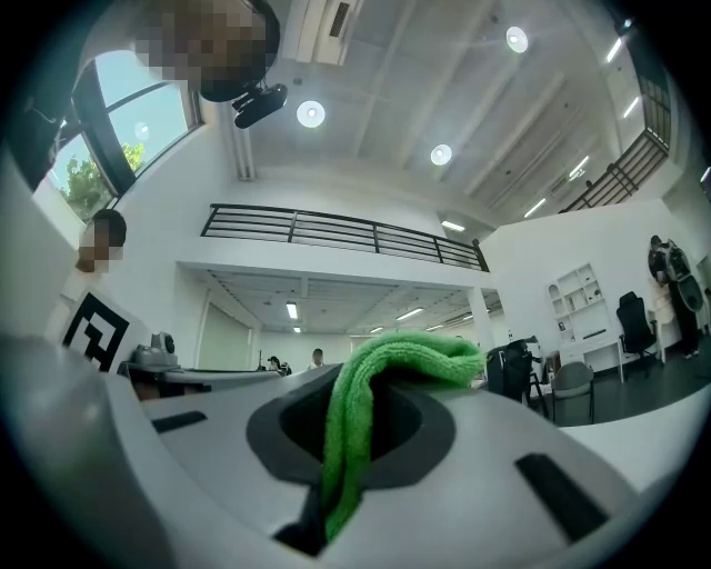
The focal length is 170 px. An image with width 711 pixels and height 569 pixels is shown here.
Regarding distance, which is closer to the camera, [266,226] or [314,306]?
[266,226]

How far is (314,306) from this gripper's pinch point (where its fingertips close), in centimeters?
426.3

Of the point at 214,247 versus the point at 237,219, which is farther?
the point at 237,219

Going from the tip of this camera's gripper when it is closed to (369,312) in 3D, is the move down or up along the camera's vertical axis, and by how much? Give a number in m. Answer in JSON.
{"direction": "down", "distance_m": 0.869}

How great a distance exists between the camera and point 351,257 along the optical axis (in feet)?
8.177

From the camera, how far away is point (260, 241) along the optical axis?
217.7 centimetres

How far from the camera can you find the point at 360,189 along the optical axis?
3.680m

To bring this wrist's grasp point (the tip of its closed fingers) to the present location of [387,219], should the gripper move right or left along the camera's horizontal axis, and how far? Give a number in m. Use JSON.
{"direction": "right", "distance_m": 0.733}

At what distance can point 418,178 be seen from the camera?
4356 mm

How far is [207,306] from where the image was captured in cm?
258.7

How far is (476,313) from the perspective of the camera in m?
2.962

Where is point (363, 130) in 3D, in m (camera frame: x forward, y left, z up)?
(3.124, -0.214, 3.544)

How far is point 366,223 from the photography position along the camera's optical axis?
3171 mm

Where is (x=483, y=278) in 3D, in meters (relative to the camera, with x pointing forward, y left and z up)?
(3.271, -2.957, 0.073)

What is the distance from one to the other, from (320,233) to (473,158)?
16.897ft

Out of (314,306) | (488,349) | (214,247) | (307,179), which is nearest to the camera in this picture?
(214,247)

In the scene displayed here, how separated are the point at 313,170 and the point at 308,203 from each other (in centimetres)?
94.4

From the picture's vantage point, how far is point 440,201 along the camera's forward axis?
13.755 ft

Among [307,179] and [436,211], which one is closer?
[307,179]

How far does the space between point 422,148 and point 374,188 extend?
201.5 centimetres

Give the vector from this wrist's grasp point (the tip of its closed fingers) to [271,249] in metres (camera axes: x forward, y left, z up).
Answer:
(2.082, 1.163, 0.505)

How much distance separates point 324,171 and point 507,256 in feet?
15.182

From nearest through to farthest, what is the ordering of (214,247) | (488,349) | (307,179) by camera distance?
(214,247), (488,349), (307,179)

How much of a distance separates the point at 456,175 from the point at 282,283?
5.921 meters

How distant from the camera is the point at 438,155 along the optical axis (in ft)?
9.683

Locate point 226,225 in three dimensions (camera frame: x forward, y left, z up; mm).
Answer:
(2434, 2266, 997)

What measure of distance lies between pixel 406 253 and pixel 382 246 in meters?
0.546
